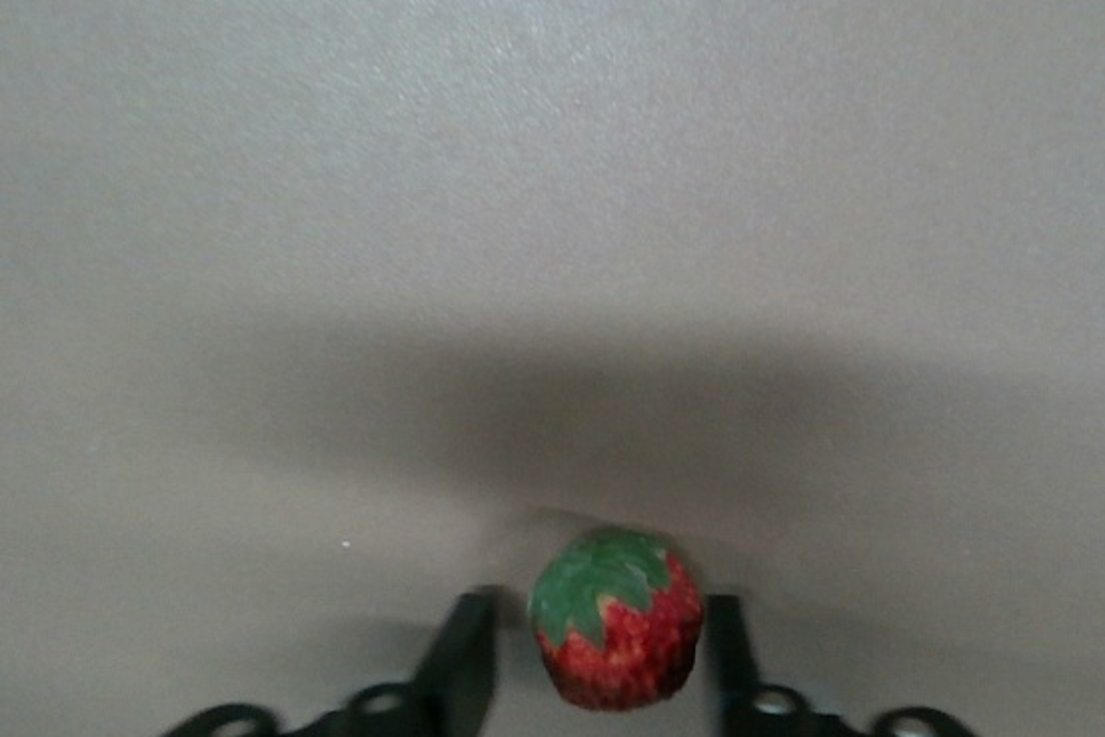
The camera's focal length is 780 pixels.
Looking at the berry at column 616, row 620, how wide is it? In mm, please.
Around 30 mm, I'd say.

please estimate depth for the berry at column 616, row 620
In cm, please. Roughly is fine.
Its depth is about 13 cm.

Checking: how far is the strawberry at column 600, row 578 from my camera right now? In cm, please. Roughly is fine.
Roughly 14 cm.

